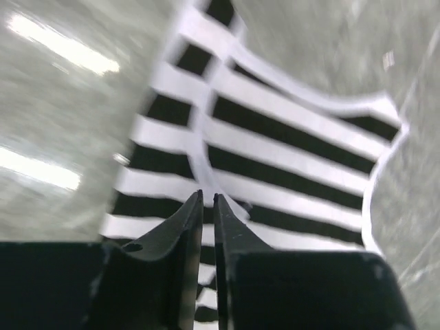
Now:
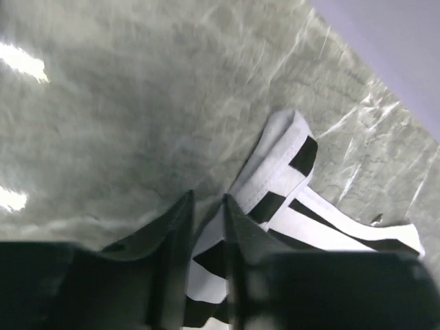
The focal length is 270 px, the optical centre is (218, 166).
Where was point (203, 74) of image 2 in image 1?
out of view
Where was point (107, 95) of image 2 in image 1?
out of view
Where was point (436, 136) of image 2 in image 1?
out of view
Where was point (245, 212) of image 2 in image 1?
on the gripper
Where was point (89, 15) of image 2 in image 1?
out of view
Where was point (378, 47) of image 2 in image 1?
out of view
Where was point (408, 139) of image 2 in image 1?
out of view
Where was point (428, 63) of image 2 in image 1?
out of view
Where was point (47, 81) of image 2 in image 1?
out of view
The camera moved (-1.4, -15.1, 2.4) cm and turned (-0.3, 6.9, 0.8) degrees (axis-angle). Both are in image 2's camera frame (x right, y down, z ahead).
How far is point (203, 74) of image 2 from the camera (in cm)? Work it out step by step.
In image 1: out of view, so can't triangulate
Depth by eye ≈ 13.7 cm
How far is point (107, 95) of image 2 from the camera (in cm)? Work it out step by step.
In image 1: out of view, so can't triangulate
Depth by eye ≈ 12.2 cm
